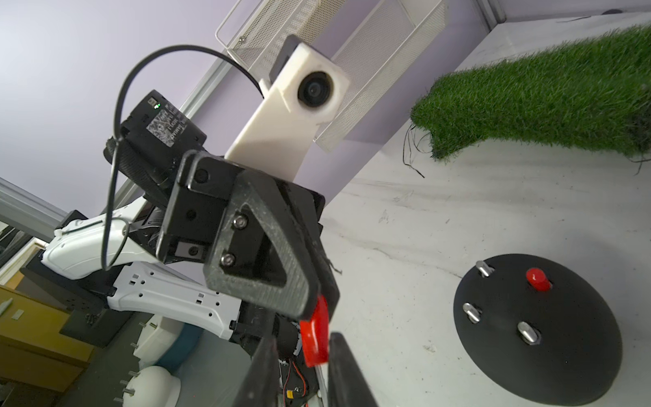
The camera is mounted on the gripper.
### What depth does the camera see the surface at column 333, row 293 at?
approx. 0.11 m

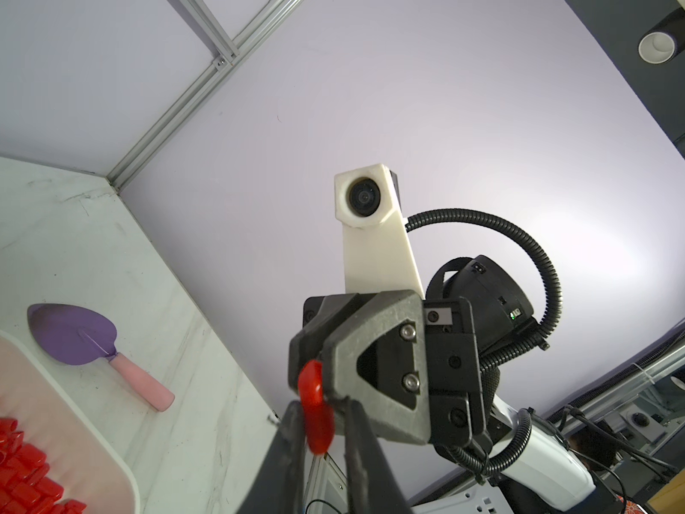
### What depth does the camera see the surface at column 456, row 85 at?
approx. 0.60 m

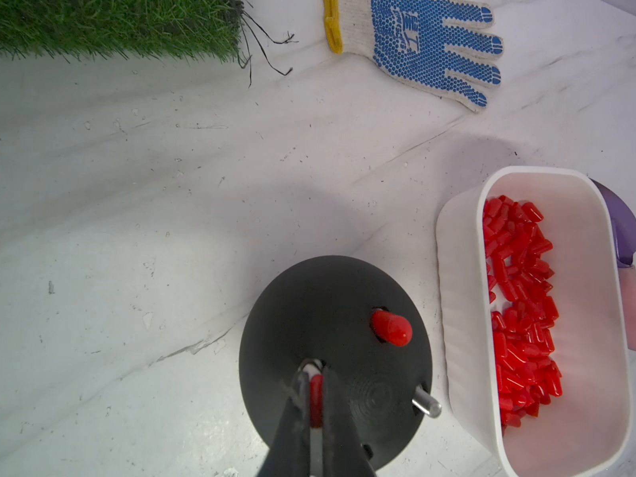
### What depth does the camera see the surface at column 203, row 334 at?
approx. 0.21 m

